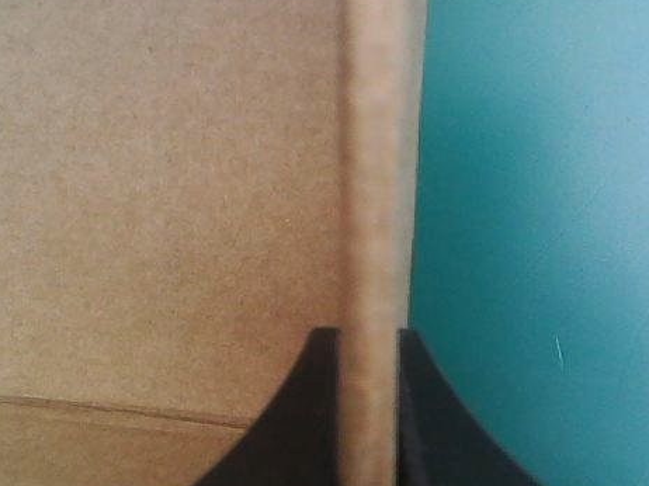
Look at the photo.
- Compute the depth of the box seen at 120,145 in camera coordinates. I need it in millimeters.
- 170 millimeters.
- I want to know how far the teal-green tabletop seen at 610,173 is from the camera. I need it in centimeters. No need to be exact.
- 26 centimeters.
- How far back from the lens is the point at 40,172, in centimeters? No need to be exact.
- 17 centimeters.
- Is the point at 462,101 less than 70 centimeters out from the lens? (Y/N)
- Y.
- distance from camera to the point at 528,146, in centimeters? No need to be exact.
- 28 centimeters.
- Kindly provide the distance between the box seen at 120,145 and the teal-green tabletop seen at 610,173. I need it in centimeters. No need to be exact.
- 19 centimeters.
